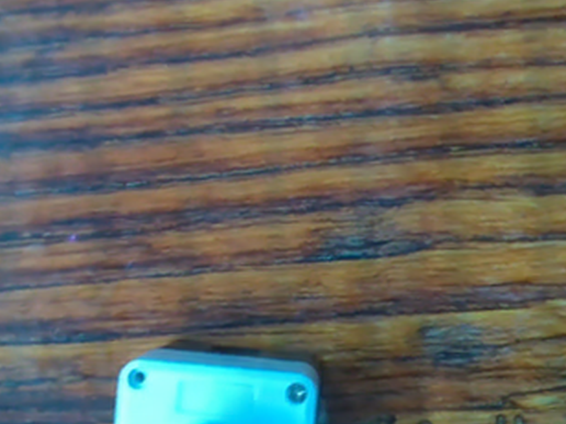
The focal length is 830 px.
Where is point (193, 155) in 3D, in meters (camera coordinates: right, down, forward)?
(-0.039, -0.025, 0.372)

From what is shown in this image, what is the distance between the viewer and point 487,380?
35.7 centimetres

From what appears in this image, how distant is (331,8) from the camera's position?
37.1cm

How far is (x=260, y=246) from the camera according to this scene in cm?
36.8

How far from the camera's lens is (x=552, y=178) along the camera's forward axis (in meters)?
0.359

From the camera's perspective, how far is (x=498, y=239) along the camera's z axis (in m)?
0.360

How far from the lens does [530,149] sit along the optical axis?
36.0cm

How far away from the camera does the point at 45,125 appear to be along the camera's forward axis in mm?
378

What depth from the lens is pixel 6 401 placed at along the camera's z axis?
0.373m

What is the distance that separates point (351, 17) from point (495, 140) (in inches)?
3.29

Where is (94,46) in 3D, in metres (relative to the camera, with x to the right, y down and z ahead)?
(-0.083, -0.073, 0.378)

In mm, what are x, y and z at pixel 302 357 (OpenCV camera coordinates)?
(8, 64, 364)

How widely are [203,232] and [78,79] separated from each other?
0.288ft

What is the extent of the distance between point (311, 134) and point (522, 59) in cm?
9.9

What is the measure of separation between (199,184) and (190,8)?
7.9 centimetres

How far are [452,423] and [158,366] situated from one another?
137mm

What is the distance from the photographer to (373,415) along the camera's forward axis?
360mm

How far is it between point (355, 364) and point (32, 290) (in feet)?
0.481
